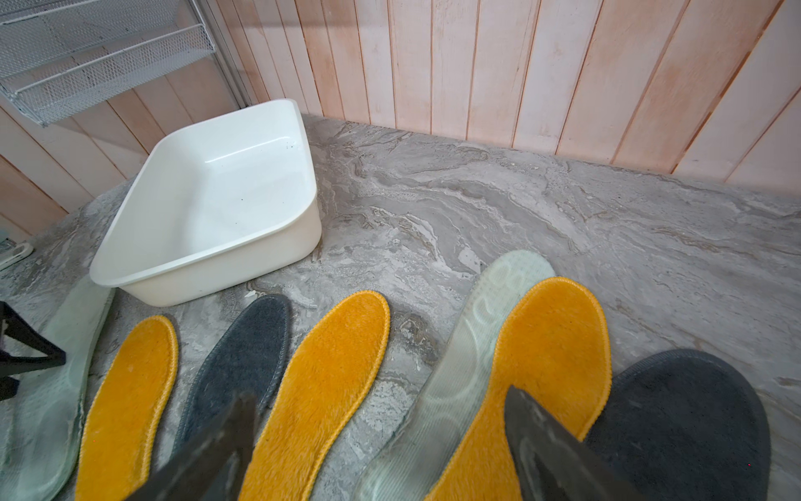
To place the white storage box at 218,218 at the horizontal centre of the image, should we move it left or right? Return JSON.
=> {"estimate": "right"}
quick check: the pale translucent insole at 401,474 to the left of gripper? Return JSON.
=> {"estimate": false}
Hey, are your fingertips off to the left of the fuzzy orange insole at 332,369? Return JSON.
=> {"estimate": false}
Destination is the fuzzy orange insole at 332,369. Moving the white storage box at 218,218 there: closer to the camera or farther from the camera? Return JSON.
=> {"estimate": "closer"}
Up or down in the image: which way must the fuzzy orange insole at 332,369 move to reach the pale translucent insole at 401,474? Return JSON.
=> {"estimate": "down"}
Using the white storage box at 218,218 as the baseline, is the pale translucent insole at 401,474 closer to the camera or farther from it? Return JSON.
=> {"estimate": "closer"}
